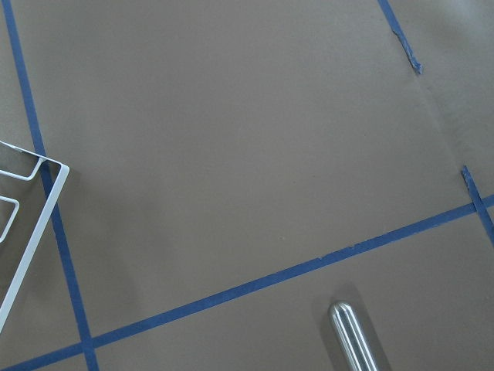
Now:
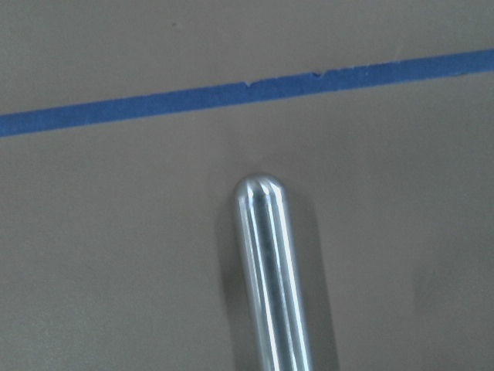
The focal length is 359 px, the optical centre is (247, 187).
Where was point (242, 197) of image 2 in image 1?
[334, 314]
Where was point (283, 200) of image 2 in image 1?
[353, 312]
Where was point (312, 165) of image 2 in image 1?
[360, 290]
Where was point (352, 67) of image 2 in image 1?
[365, 240]
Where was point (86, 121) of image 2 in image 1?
[249, 291]
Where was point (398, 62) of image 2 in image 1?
[386, 233]
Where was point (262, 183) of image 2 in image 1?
[341, 305]
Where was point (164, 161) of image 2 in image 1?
[288, 303]
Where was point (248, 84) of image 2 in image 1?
[320, 258]
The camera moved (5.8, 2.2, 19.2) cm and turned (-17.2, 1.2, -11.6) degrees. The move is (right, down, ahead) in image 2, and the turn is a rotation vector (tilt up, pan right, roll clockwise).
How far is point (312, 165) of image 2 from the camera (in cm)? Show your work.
In image 1: (360, 290)
Lens distortion: small
Corrected for the turn = (360, 290) rotated by (17.2, -1.2, 11.6) degrees = (336, 199)
Disparity in y = 199 − 165 = 34 px
Pixels from centre = 199 − 187 = 12 px
Depth = (focal length × move down − pixels from centre × move ahead) ÷ disparity = (359 × 2.2 − 12 × 19.2) ÷ 34 = (789.8 − 230.4) ÷ 34 = 559.4 ÷ 34 = 16.5 cm
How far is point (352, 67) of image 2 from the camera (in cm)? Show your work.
In image 1: (365, 240)
Lens distortion: small
Corrected for the turn = (365, 240) rotated by (17.2, -1.2, 11.6) degrees = (354, 154)
Disparity in y = 154 − 67 = 87 px
Pixels from centre = 154 − 187 = -33 px
Depth = (focal length × move down − pixels from centre × move ahead) ÷ disparity = (359 × 2.2 − (-33) × 19.2) ÷ 87 = (789.8 − (-633.6)) ÷ 87 = 1423.4 ÷ 87 = 16.4 cm
